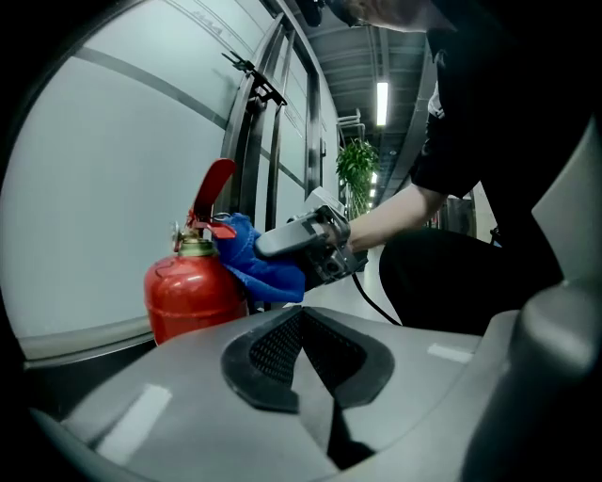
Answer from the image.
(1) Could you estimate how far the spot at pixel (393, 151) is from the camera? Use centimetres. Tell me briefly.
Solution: The depth of the spot at pixel (393, 151) is 366.9 cm.
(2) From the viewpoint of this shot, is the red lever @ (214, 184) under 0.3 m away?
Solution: yes
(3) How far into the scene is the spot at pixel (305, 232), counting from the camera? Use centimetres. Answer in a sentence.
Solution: From where the picture was taken, the spot at pixel (305, 232) is about 17.4 cm away.
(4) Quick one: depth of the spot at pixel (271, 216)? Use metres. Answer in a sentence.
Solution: The range from the camera to the spot at pixel (271, 216) is 0.583 m.
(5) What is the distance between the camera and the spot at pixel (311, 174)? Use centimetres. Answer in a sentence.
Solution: Measured from the camera, the spot at pixel (311, 174) is 121.2 cm away.
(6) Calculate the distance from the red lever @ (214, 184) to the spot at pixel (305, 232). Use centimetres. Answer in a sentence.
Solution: The vector from the red lever @ (214, 184) to the spot at pixel (305, 232) has a length of 11.4 cm.
